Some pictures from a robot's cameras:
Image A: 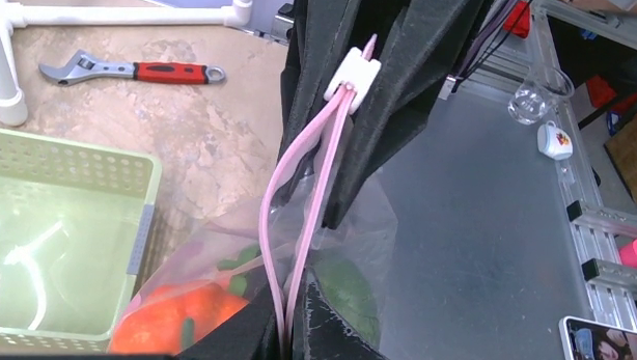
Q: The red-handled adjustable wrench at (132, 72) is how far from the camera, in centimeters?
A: From the look of it, the red-handled adjustable wrench at (132, 72) is 66.0 centimeters from the camera.
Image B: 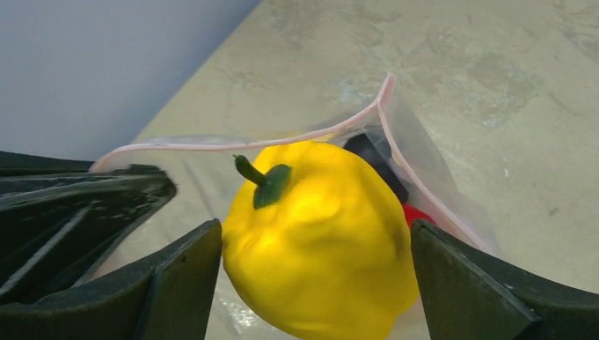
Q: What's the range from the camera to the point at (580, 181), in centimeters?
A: From the lens, the point at (580, 181) is about 33.4 centimeters away.
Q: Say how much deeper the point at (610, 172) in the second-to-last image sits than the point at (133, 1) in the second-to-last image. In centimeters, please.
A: The depth of the point at (610, 172) in the second-to-last image exceeds that of the point at (133, 1) in the second-to-last image by 151.0 centimeters.
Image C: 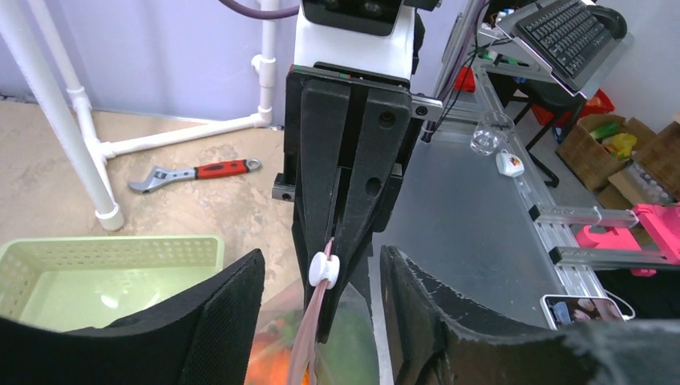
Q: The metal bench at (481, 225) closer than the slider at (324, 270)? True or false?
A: False
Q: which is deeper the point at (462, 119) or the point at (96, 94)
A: Checking the point at (462, 119) against the point at (96, 94), the farther from the camera turns out to be the point at (462, 119).
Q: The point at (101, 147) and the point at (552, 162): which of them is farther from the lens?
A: In terms of distance to the camera, between the point at (101, 147) and the point at (552, 162) the larger belongs to the point at (552, 162).
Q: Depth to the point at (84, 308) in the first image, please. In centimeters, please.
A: The point at (84, 308) in the first image sits 46.8 centimeters from the camera.
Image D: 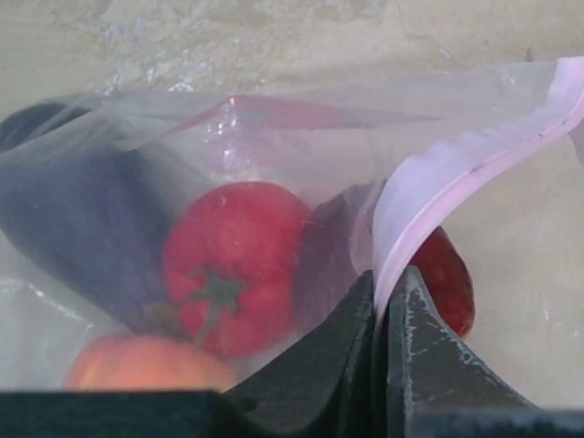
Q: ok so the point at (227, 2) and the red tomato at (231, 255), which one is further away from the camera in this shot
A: Of the pair the point at (227, 2) and the red tomato at (231, 255), the one farther out is the point at (227, 2).
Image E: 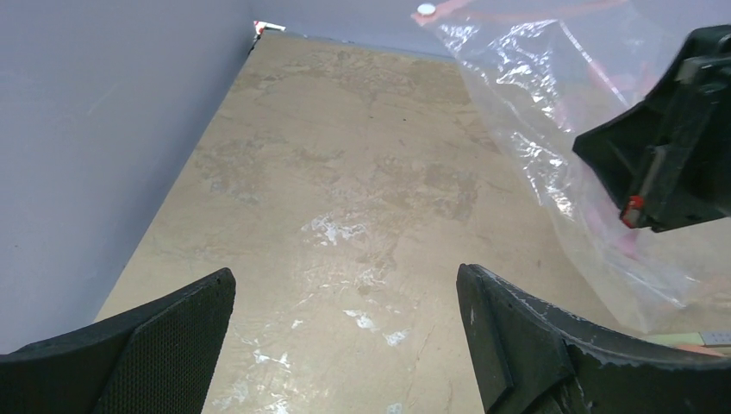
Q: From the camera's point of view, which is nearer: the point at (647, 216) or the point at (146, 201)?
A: Between the point at (647, 216) and the point at (146, 201), the one closer to the camera is the point at (647, 216).
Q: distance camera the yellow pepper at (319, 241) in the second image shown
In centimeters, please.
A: Along the camera's viewing axis, the yellow pepper at (319, 241) in the second image shown is 12.9 centimeters out.
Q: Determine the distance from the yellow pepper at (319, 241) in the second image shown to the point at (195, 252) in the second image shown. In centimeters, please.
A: The yellow pepper at (319, 241) in the second image shown and the point at (195, 252) in the second image shown sit about 4.0 centimeters from each other.
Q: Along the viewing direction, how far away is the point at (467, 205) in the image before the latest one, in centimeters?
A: The distance from the camera to the point at (467, 205) in the image before the latest one comes out to 36.2 centimeters.
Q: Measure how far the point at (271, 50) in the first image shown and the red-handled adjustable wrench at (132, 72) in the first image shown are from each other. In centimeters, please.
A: Measured point to point, the point at (271, 50) in the first image shown and the red-handled adjustable wrench at (132, 72) in the first image shown are 24.6 centimeters apart.
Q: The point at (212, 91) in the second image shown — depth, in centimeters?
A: In camera coordinates, the point at (212, 91) in the second image shown has a depth of 54.6 centimeters.
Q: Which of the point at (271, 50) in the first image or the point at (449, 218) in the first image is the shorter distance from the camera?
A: Of the two, the point at (271, 50) in the first image and the point at (449, 218) in the first image, the one nearest the camera is the point at (449, 218) in the first image.
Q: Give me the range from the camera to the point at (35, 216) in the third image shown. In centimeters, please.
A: The distance between the lens and the point at (35, 216) in the third image shown is 59.4 centimeters.
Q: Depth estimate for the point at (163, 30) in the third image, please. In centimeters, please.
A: The estimated depth of the point at (163, 30) in the third image from the camera is 72.0 centimeters.
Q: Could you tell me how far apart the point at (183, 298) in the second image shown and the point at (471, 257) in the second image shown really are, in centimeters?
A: Between the point at (183, 298) in the second image shown and the point at (471, 257) in the second image shown, the distance is 7.8 centimeters.
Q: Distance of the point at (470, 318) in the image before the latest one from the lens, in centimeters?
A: Measured from the camera, the point at (470, 318) in the image before the latest one is 25.6 centimeters away.
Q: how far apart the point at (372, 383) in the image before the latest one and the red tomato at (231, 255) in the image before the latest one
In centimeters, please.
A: The point at (372, 383) in the image before the latest one and the red tomato at (231, 255) in the image before the latest one are 21.7 centimeters apart.
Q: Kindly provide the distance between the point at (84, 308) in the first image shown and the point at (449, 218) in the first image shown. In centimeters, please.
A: The distance of the point at (84, 308) in the first image shown from the point at (449, 218) in the first image shown is about 50.7 centimeters.
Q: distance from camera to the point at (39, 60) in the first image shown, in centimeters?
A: Seen from the camera, the point at (39, 60) in the first image shown lies at a depth of 63.7 centimeters.
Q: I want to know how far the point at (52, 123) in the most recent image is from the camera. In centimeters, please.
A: The camera sees the point at (52, 123) in the most recent image at a depth of 35.0 centimeters.
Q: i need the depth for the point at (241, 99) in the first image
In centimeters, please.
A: The point at (241, 99) in the first image lies at roughly 70.8 centimeters from the camera.
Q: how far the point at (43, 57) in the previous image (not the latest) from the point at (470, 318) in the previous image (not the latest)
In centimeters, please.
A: The estimated distance from the point at (470, 318) in the previous image (not the latest) to the point at (43, 57) in the previous image (not the latest) is 31.7 centimeters.
